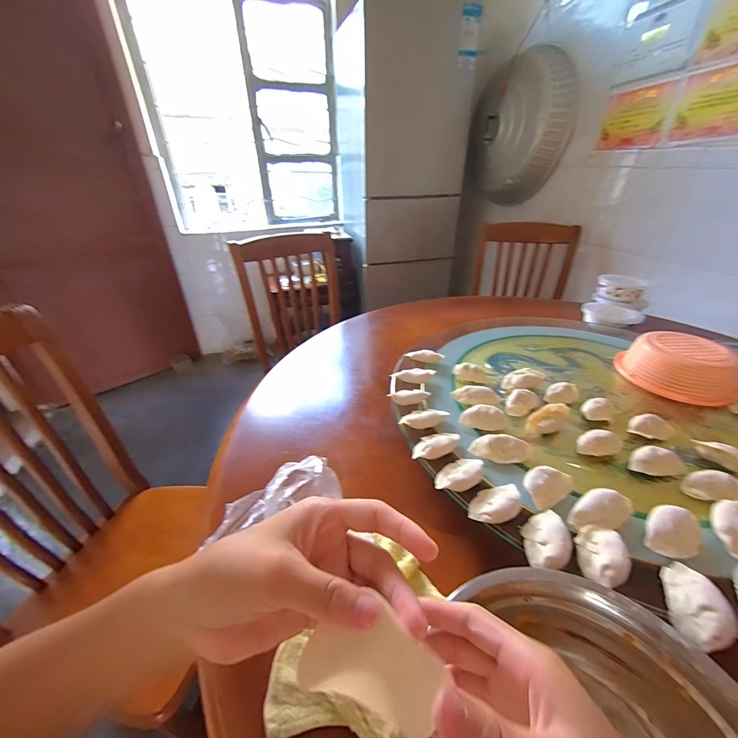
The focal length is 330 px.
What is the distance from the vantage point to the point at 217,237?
2.111 metres

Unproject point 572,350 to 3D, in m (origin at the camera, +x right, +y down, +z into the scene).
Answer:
(0.430, -0.040, 0.691)

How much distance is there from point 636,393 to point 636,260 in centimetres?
104.3

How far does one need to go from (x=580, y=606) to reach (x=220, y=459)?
475 millimetres

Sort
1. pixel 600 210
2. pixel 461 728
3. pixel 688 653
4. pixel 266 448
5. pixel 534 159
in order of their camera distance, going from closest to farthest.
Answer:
pixel 461 728
pixel 688 653
pixel 266 448
pixel 600 210
pixel 534 159

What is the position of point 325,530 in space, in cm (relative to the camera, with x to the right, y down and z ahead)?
(-2.4, 9.0, 18.2)

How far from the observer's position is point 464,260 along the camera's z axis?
1.888 m

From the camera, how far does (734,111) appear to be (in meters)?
0.960

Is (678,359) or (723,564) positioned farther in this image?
(678,359)

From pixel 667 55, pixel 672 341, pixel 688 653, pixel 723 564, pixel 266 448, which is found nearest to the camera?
pixel 688 653

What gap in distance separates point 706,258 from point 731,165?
270 mm

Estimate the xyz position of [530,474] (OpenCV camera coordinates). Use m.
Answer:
(0.196, 0.128, 0.397)

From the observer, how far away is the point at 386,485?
461 millimetres

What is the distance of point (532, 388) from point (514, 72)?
1651mm

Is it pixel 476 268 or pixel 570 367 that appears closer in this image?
pixel 570 367

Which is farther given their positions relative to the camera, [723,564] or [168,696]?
[168,696]

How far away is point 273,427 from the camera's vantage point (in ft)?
1.741

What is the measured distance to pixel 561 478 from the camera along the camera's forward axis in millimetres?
396

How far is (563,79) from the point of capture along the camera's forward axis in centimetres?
137.1

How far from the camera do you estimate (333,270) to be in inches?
53.55

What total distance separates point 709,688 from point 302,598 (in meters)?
0.322

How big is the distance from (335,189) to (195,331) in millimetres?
1338

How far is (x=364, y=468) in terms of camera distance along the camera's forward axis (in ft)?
1.590
